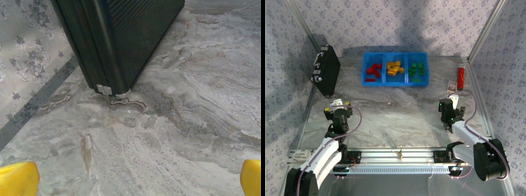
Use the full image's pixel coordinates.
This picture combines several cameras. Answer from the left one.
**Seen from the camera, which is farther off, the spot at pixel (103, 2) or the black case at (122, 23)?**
The black case at (122, 23)

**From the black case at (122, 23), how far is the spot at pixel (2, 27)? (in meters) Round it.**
0.18 m

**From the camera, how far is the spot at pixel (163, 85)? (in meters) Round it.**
0.29 m

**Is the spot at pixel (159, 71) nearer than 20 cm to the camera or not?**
No

